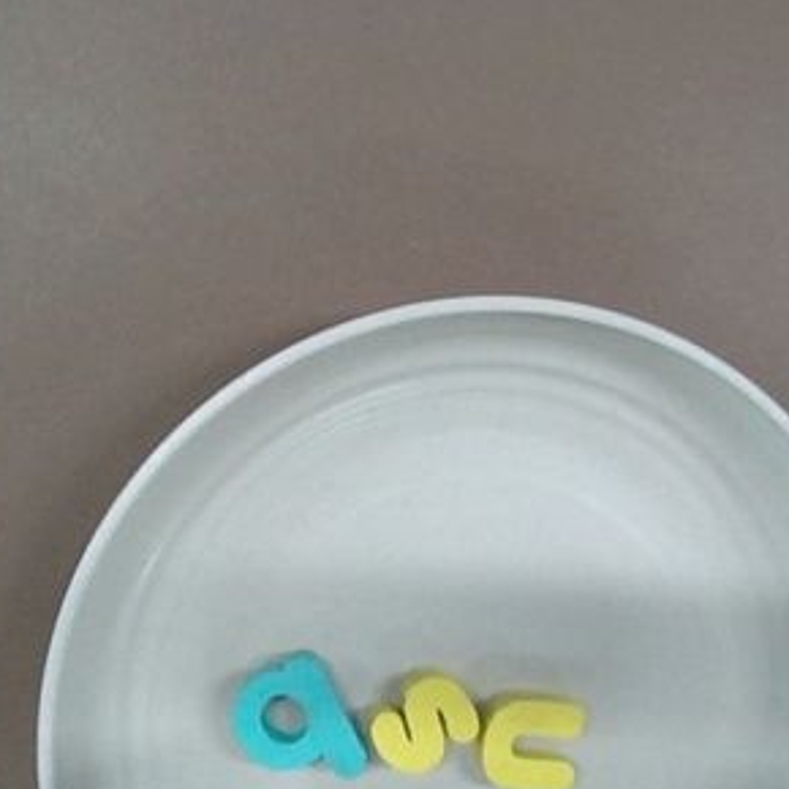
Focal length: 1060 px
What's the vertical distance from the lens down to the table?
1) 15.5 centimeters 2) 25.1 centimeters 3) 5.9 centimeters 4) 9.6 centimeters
2
